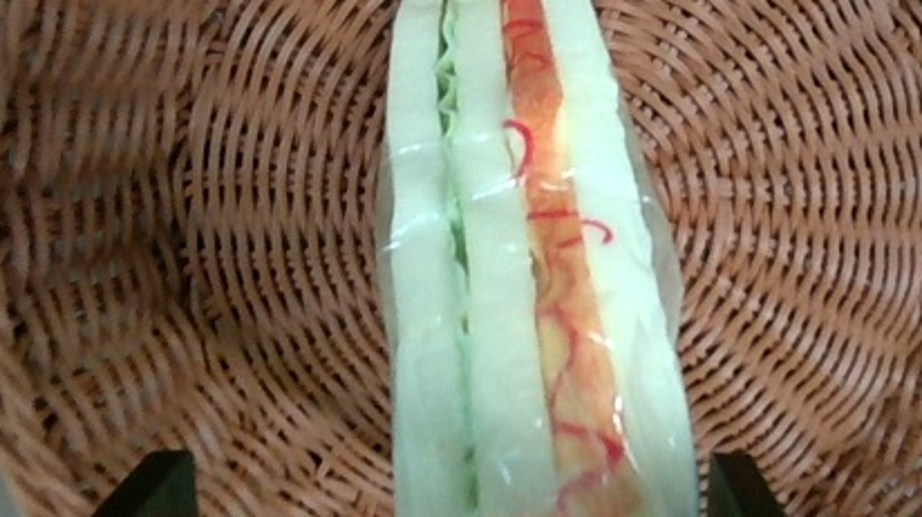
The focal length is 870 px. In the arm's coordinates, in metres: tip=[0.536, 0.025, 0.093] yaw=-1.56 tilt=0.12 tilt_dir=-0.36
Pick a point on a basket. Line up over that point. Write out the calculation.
Basket: at (920, 41)
Where the gripper would land: (458, 466)
Gap right in the image ≈ 0.129 m
Gap up in the image ≈ 0.088 m
Image right, in the arm's axes = (cos(yaw), sin(yaw)) = (cos(-1.56), sin(-1.56)) = (0.011, -1.000)
Image up, in the arm's axes = (-sin(yaw), cos(yaw)) = (1.000, 0.011)
Move = gap right × image right + gap up × image up = 0.129 × (0.011, -1.000) + 0.088 × (1.000, 0.011) = (0.089, -0.128) m
New position = tip + move = (0.536, 0.025) + (0.089, -0.128) = (0.625, -0.103) m
Length of the move = √(0.089² + (-0.128)²) = 0.156 m
Lined up before the move (within 0.02 m)? 0.156 ≥ 0.02, so no
